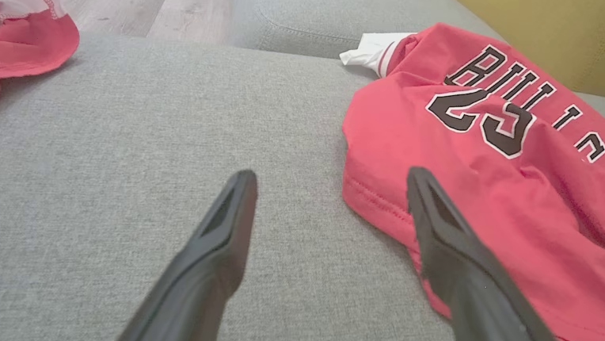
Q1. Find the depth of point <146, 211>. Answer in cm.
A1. 22.1 cm

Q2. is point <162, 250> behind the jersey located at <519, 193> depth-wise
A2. no

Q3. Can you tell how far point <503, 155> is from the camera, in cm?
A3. 28.5 cm

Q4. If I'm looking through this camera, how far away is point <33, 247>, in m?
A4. 0.196 m

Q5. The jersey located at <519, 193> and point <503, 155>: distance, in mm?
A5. 37 mm

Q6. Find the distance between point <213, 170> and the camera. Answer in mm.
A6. 252 mm

